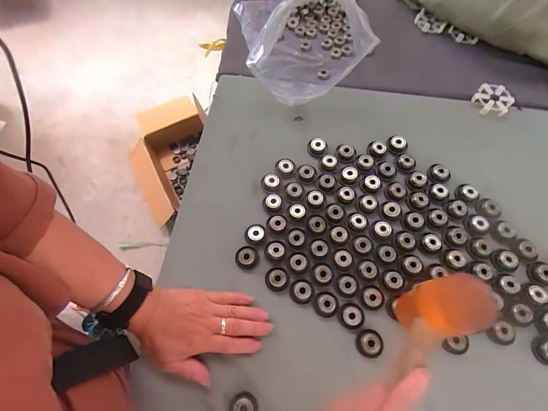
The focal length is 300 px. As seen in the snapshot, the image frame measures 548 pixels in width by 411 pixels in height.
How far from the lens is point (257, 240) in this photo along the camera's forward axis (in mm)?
412

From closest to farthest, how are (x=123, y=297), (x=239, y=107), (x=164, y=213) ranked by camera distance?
(x=123, y=297), (x=239, y=107), (x=164, y=213)

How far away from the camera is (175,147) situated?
1.282m

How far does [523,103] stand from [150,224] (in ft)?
3.781

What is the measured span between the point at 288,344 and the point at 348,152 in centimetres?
28.9

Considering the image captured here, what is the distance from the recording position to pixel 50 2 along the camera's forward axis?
176.0 cm

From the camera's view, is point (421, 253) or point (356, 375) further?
point (421, 253)

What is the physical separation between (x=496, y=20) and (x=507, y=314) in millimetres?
456

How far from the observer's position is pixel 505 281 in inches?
15.24

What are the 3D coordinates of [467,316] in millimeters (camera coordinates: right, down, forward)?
(185, 105, 283)

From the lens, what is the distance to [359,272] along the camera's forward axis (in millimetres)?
393

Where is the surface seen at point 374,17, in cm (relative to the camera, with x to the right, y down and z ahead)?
(22.4, -42.0, 66.2)

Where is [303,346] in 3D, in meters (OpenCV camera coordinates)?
(0.036, 0.175, 0.368)

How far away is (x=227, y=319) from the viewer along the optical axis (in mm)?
360

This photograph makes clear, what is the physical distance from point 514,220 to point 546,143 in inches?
6.21

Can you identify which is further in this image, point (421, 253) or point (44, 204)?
point (421, 253)

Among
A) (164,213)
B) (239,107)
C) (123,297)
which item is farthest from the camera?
(164,213)

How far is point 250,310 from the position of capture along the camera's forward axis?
37.6 centimetres

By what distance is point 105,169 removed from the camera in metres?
1.313

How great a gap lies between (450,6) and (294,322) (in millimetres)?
589

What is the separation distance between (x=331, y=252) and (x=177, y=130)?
1.093 meters

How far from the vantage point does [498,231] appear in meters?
0.416

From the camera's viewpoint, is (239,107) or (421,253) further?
(239,107)
